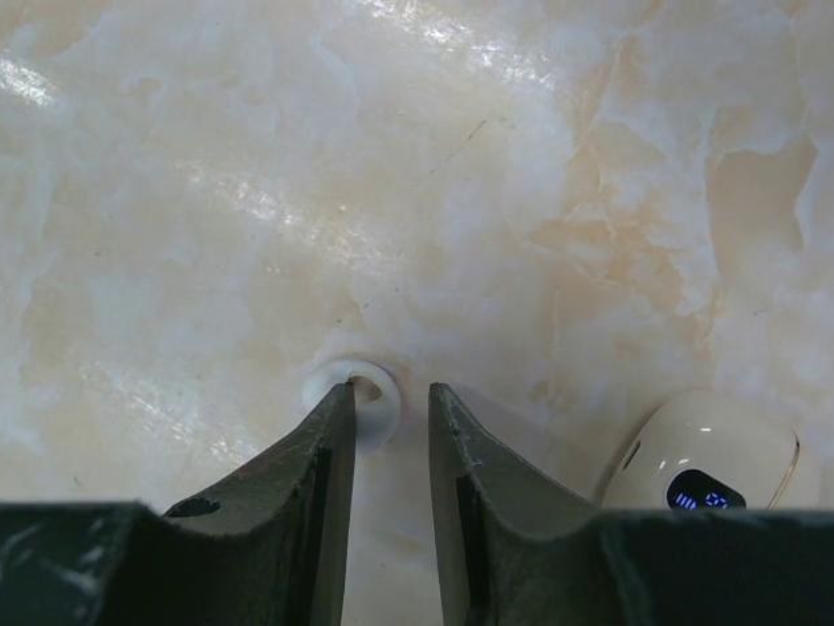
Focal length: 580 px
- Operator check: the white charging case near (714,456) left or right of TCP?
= right
